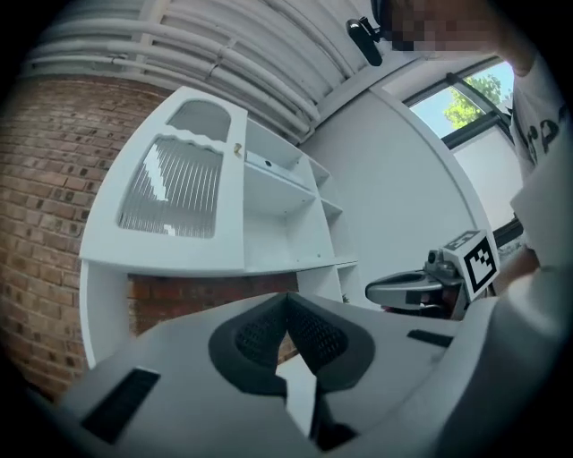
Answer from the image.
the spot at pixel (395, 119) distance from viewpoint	0.747 metres
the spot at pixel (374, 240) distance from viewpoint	0.838 metres
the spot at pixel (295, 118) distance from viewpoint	1.065 metres
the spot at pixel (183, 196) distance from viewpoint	0.237 metres
